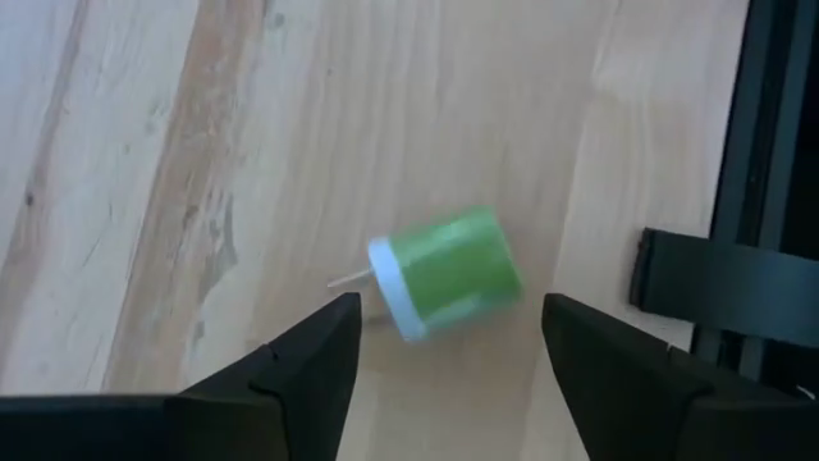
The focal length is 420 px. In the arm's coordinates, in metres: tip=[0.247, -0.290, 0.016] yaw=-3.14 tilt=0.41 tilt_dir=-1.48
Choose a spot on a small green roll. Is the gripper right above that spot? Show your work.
Small green roll: at (444, 270)
Spot straight below the gripper: (451, 307)
Error right in the picture ≈ -0.002 m
Error up in the picture ≈ 0.009 m
Picture right, in the arm's axes = (cos(yaw), sin(yaw)) = (cos(-3.14), sin(-3.14)) = (-1.000, -0.002)
Picture up, in the arm's axes = (-sin(yaw), cos(yaw)) = (0.002, -1.000)
Move = error right × picture right + error up × picture up = -0.002 × (-1.000, -0.002) + 0.009 × (0.002, -1.000) = (0.002, -0.009) m
New position = tip + move = (0.247, -0.290) + (0.002, -0.009) = (0.249, -0.299) m
Length of the move = √(0.002² + (-0.009)²) = 0.009 m
Lined up (within 0.02 m)? 0.009 < 0.02, so yes
